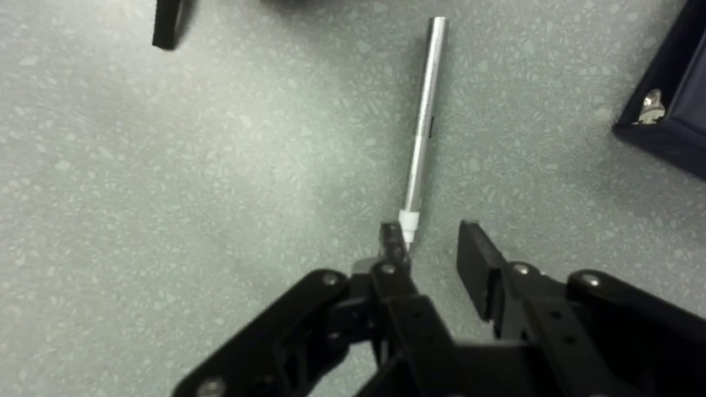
(1) Has the pen located at [422, 129] got more than 40 centimetres of space between it and the camera?
Solution: no
(2) Pixel [642, 117] — depth?
Solution: ~20.8 centimetres
(3) How far is pixel [677, 118] from where the picture was taken?
Solution: ~18.9 centimetres
(4) Please verify whether the lens is less than 12 centimetres from pixel [196, 62].
Solution: no
